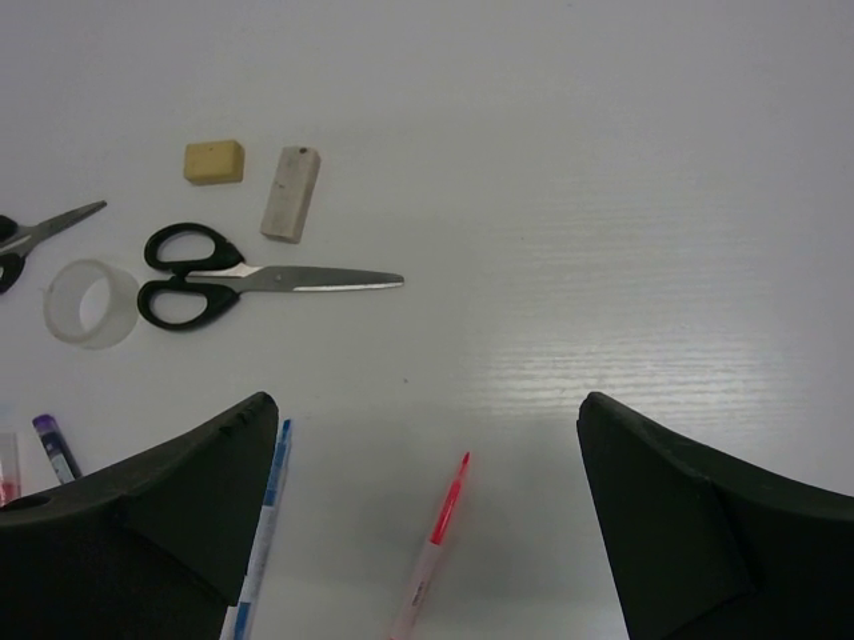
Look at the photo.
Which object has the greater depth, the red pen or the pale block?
The pale block is the farther one.
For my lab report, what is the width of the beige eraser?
Probably around 2.5 centimeters.
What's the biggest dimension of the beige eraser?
Estimated 3.6 centimeters.
